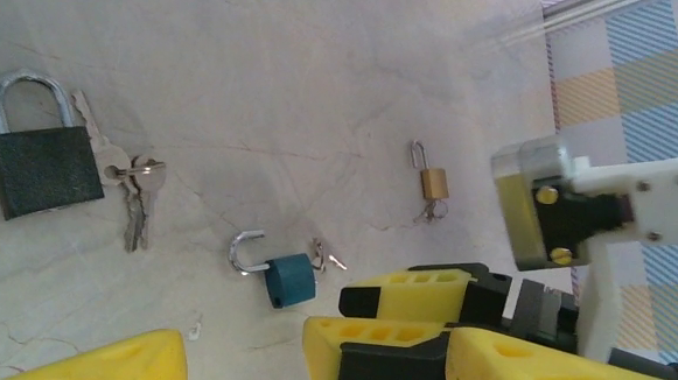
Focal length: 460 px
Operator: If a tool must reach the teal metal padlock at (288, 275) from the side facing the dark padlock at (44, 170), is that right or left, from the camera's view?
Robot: left
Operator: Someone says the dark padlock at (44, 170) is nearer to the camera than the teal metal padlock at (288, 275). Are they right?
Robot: yes
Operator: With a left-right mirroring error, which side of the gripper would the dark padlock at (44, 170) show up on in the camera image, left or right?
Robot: right
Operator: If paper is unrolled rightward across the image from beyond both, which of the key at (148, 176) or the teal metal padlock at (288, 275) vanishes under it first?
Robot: the key
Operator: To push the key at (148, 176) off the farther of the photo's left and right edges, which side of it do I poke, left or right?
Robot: left
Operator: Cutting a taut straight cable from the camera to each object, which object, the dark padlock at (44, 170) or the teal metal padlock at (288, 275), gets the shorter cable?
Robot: the dark padlock
